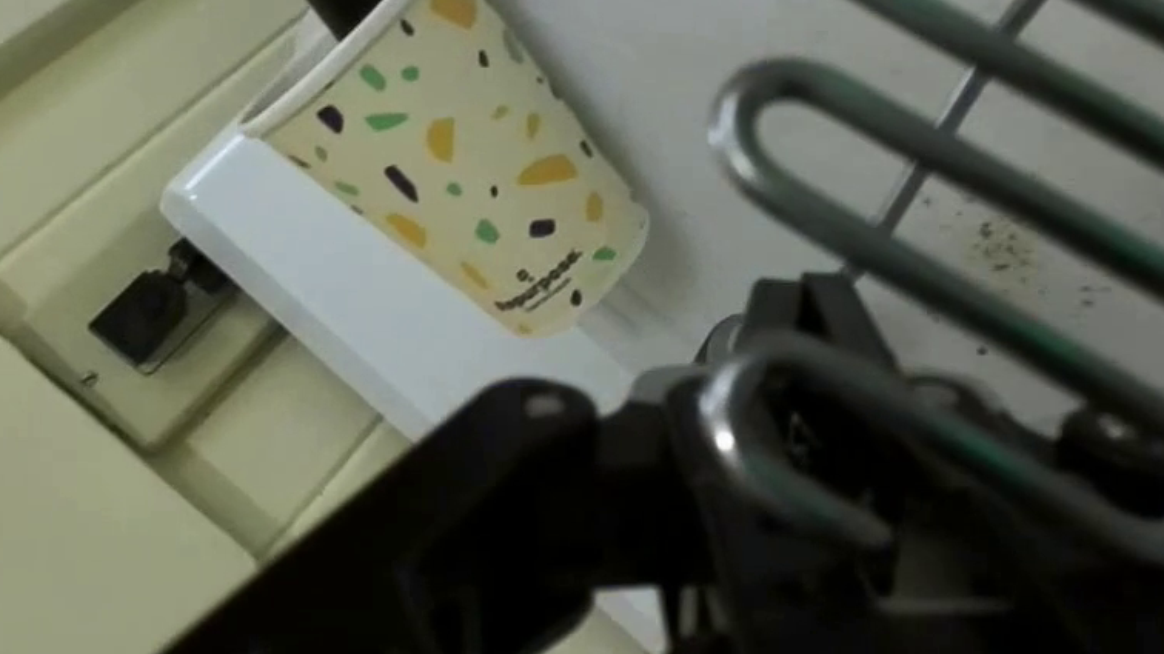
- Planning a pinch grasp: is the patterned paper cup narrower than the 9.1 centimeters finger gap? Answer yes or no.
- Yes.
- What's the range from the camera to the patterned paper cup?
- 30.7 centimeters.
